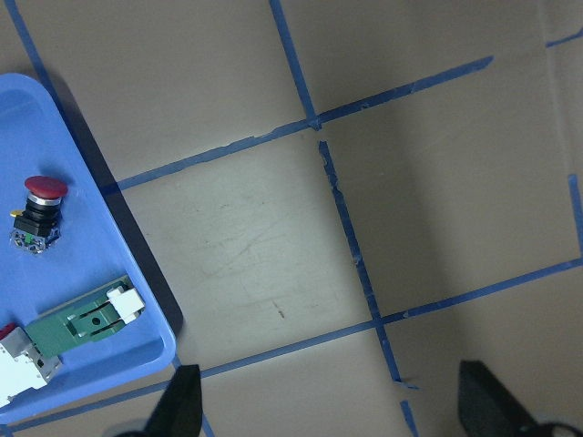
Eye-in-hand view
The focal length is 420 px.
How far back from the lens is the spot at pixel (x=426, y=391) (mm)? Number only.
513
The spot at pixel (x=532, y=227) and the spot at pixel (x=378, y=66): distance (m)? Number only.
0.241
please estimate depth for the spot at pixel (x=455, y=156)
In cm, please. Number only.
43.5
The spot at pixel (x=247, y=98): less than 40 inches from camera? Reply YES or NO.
YES
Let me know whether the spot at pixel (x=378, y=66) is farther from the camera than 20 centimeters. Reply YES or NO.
YES
